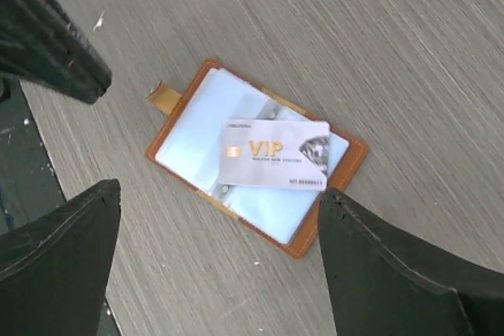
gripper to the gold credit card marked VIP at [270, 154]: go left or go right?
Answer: right
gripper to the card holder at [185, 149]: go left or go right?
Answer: left
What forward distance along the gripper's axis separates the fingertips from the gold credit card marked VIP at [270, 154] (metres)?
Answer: 0.137
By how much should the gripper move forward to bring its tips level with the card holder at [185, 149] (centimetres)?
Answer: 15.4
